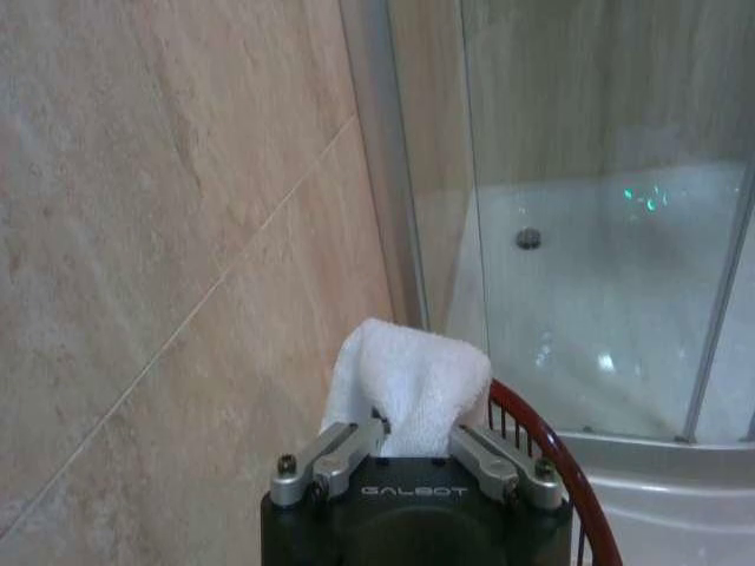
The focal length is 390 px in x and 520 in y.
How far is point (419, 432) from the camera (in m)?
0.155
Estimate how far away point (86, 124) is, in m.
0.164
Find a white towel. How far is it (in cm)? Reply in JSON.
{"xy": [426, 380], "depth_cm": 16.4}
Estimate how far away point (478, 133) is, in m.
0.447
